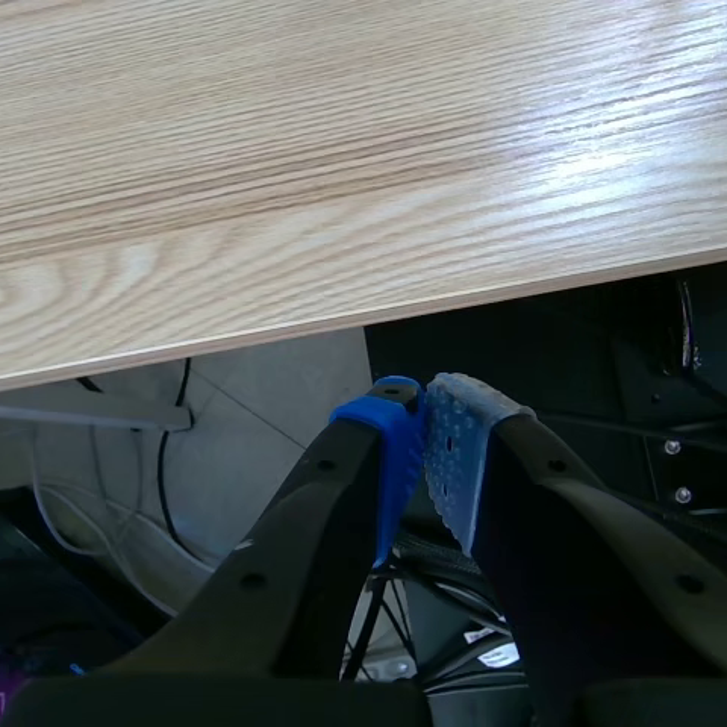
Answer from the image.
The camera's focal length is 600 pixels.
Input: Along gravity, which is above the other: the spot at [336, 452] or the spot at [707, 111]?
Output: The spot at [336, 452].
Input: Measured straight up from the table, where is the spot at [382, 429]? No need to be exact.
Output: 67 millimeters.
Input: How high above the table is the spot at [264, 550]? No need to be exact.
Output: 100 millimeters.
